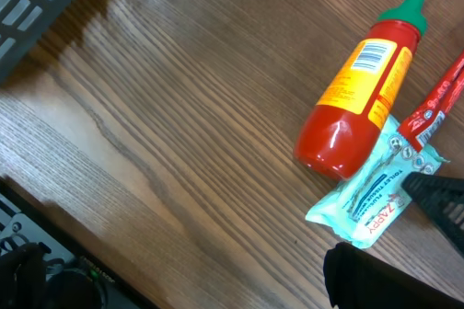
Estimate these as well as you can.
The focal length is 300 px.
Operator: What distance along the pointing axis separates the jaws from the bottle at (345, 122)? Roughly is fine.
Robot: 0.16 meters
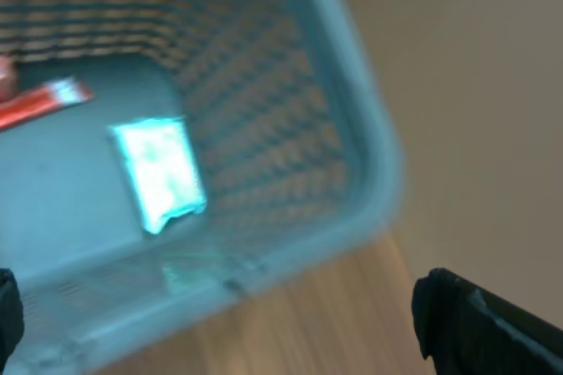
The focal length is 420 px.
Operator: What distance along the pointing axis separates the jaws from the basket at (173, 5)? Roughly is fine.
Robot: 0.39 meters
